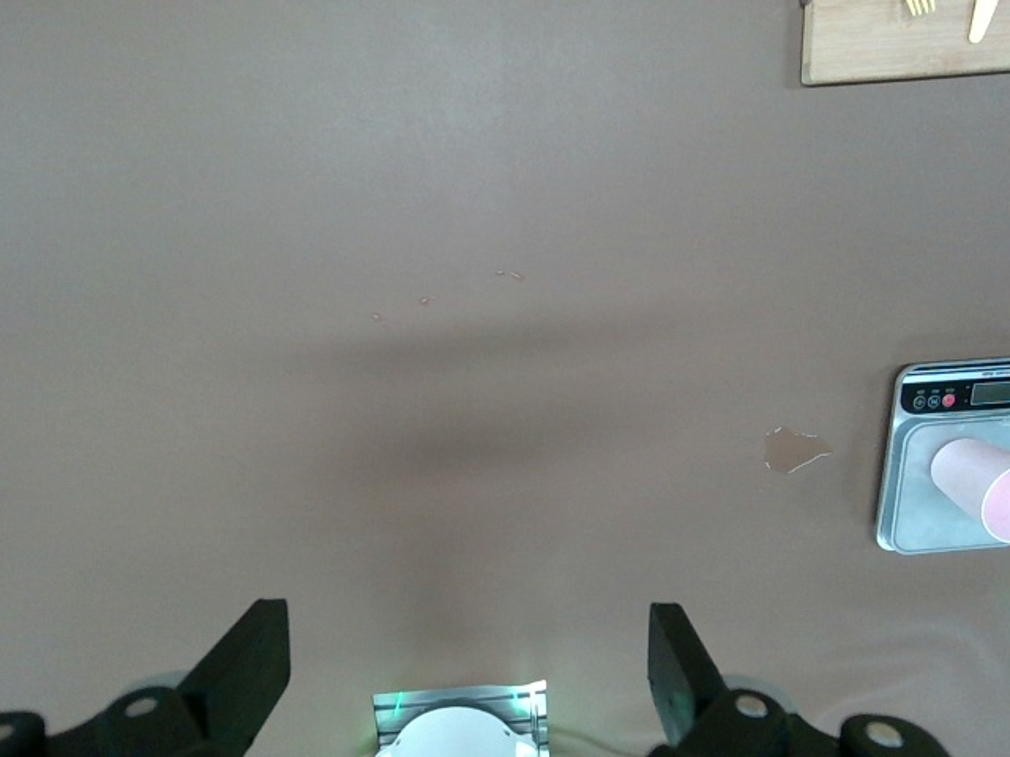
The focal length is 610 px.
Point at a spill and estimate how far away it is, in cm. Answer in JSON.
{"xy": [791, 450], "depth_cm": 61.8}
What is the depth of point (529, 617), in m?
0.662
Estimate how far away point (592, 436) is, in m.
0.603
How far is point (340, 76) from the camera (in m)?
0.497
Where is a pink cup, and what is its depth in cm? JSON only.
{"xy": [969, 469], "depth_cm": 54.0}
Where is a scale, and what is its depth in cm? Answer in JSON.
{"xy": [944, 488], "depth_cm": 56.8}
